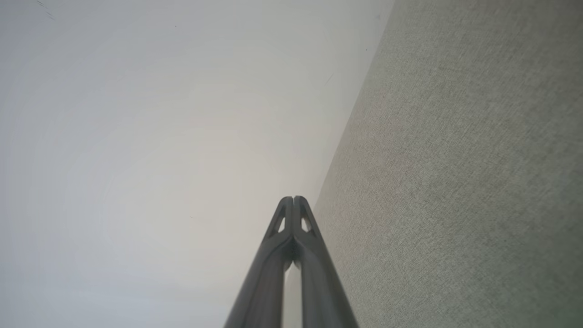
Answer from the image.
Input: Which is nearer to us in this shot, the surface at column 307, row 64 or the surface at column 527, row 146?
[1] the surface at column 307, row 64
[2] the surface at column 527, row 146
Output: 2
Input: At what distance from the camera does the surface at column 94, row 48 appear?
[1] 43.8 cm
[2] 123.3 cm
[3] 206.8 cm
[4] 73.5 cm
Output: 1
Input: How far is the surface at column 360, row 199 from where the picture was taken?
[1] 11.1 cm
[2] 17.6 cm
[3] 44.2 cm
[4] 27.9 cm
Output: 4
Input: What distance separates the surface at column 510, row 261 from the camera?
[1] 11.5 cm
[2] 6.7 cm
Output: 1
Input: I'm wondering how far the surface at column 94, row 48 is from the surface at column 217, row 104.
[1] 26.4 cm
[2] 16.2 cm
[3] 42.8 cm
Output: 1
Input: Which is nearest the camera out of the surface at column 218, row 16 and the surface at column 217, row 104?
[1] the surface at column 217, row 104
[2] the surface at column 218, row 16
Output: 2
Input: Estimate the real-world distance between the surface at column 527, row 146 and the surface at column 510, row 261.
[1] 10.0 cm
[2] 6.2 cm
Output: 2
